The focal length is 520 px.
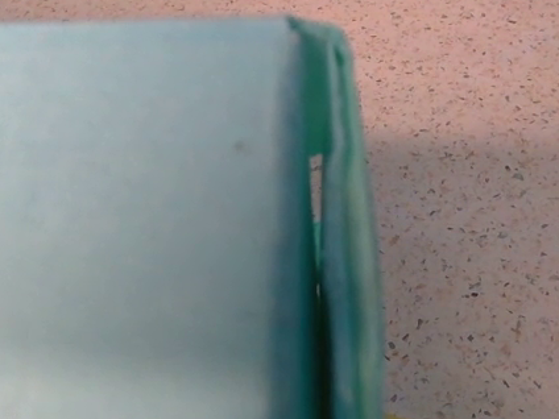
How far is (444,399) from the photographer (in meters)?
0.20

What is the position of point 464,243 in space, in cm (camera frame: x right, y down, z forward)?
(8.6, 1.6, 23.4)

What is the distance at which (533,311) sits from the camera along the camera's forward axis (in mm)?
210

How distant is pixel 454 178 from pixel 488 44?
10.2 centimetres

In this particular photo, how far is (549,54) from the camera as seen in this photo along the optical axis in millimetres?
290

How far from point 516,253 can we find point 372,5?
0.641 ft

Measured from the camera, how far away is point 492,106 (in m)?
0.28

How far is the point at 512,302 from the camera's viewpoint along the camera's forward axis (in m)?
0.21

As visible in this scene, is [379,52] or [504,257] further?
[379,52]

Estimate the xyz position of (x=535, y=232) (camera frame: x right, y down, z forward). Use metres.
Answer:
(0.118, 0.011, 0.230)

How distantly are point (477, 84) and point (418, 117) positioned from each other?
0.04 m

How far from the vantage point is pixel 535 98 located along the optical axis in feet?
0.90

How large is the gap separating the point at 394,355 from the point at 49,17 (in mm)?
343

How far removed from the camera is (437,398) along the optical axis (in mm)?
199

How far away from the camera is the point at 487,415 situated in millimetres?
191

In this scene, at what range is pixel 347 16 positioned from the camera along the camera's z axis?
1.108 feet

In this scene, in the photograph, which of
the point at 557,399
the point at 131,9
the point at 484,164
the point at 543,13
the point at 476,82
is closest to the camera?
the point at 557,399

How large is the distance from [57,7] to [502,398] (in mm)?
392

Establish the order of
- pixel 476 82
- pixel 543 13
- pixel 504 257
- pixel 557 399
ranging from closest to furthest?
pixel 557 399, pixel 504 257, pixel 476 82, pixel 543 13

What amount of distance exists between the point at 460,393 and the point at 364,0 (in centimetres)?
25.7

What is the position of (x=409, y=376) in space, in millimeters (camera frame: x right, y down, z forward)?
(53, 68, 205)

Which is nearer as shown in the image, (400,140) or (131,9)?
(400,140)
